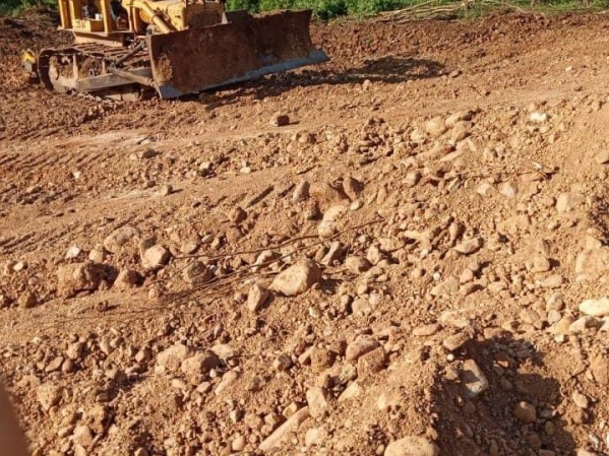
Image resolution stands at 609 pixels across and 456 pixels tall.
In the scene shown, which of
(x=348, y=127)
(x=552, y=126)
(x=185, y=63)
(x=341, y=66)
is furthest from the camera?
(x=341, y=66)

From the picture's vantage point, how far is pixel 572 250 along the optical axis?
428 cm

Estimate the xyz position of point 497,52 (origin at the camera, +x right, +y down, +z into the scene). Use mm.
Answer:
(2964, -2698, 11957)

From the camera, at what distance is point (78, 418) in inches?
153

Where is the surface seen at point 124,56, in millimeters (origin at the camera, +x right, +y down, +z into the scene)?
(-2274, -2174, 10044)

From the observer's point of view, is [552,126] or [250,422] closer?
[250,422]

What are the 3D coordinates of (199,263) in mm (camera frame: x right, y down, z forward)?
(-651, 220, 4977)

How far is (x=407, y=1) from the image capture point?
17.4m

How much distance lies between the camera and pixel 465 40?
13.3 meters

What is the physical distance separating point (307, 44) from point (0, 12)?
1406 cm

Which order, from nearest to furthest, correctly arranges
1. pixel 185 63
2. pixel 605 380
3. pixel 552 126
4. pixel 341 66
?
1. pixel 605 380
2. pixel 552 126
3. pixel 185 63
4. pixel 341 66

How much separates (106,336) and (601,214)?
112 inches

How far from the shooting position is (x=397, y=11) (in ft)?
54.3

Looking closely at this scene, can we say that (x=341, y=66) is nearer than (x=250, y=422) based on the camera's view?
No

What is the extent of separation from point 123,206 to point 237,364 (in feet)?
8.65

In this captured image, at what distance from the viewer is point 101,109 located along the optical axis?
31.4 ft

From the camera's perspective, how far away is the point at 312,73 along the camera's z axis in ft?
36.8

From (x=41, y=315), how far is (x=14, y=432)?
99 centimetres

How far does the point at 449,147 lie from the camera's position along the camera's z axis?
5627 mm

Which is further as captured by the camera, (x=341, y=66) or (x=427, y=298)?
(x=341, y=66)

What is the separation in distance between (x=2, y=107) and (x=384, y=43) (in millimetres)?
6433

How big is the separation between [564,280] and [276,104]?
5.54 metres

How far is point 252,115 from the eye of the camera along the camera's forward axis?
8748mm
